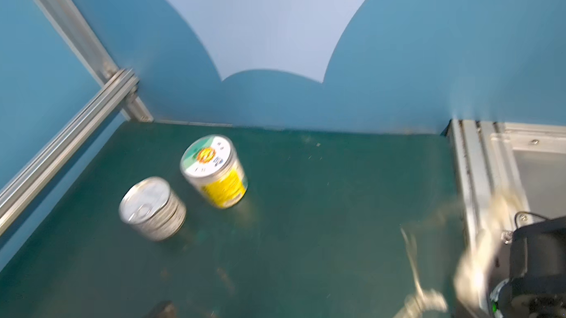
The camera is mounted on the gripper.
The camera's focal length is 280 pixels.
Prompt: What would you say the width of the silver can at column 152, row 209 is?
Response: 9.4 centimetres

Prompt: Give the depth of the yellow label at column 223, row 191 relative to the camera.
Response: 43.8 centimetres

